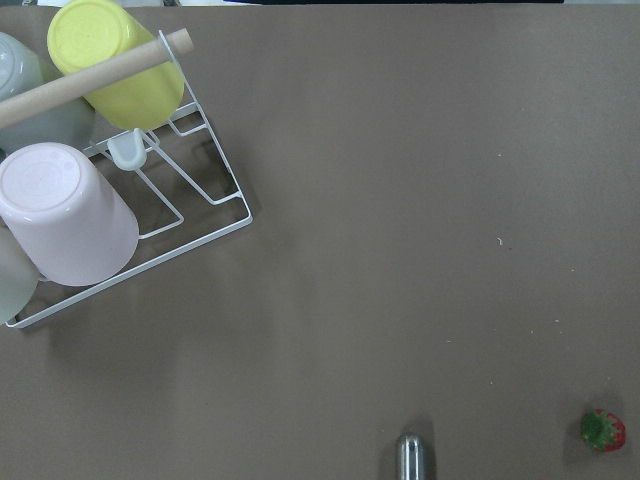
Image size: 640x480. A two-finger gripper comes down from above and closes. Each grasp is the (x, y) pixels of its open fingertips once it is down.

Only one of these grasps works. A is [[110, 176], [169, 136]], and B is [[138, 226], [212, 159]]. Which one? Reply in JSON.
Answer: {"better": "A", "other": "slips"}

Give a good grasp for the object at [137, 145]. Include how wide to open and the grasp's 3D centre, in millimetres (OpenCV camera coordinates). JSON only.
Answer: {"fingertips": [[123, 187], [166, 141]], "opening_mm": 42, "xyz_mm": [-116, -52, 309]}

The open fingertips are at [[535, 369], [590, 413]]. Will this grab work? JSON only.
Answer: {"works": false, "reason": "finger_hits_object"}

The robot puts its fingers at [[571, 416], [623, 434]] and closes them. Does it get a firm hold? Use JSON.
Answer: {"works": true}

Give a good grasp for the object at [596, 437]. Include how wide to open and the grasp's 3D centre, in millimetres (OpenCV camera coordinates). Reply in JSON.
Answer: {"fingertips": [[589, 460], [602, 399]], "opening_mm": 50, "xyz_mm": [228, 155, 384]}

